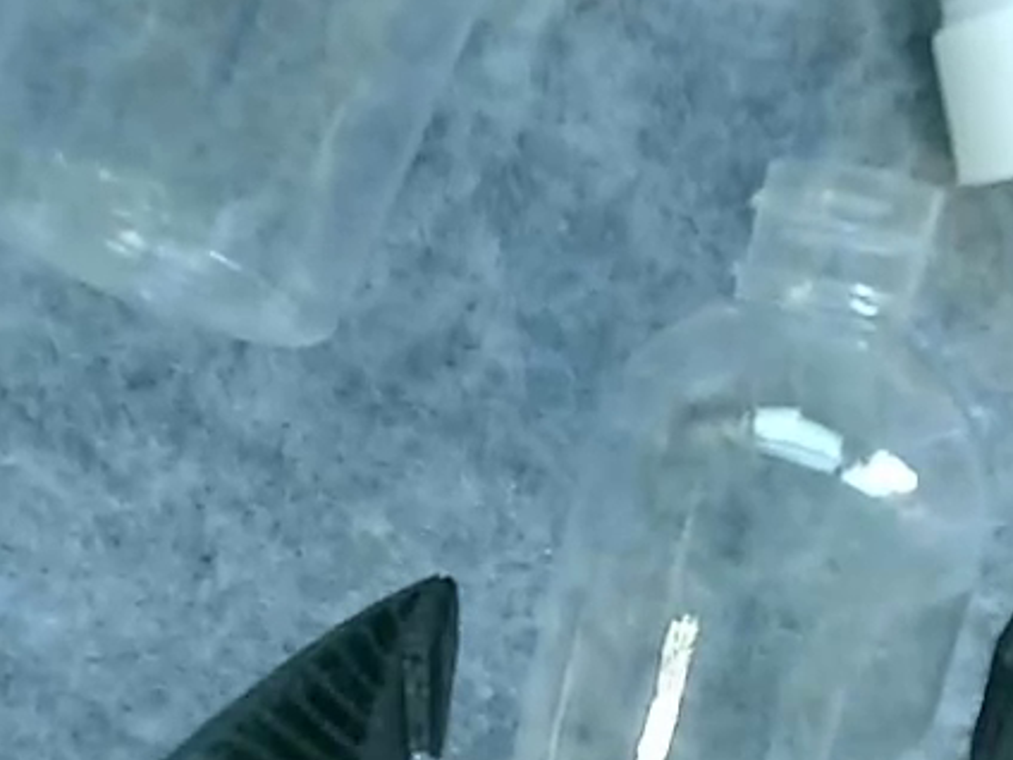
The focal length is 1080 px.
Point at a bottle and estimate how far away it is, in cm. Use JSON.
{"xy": [768, 565], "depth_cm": 13.3}
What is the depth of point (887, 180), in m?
0.125
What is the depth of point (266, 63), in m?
0.129
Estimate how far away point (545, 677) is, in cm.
13.8
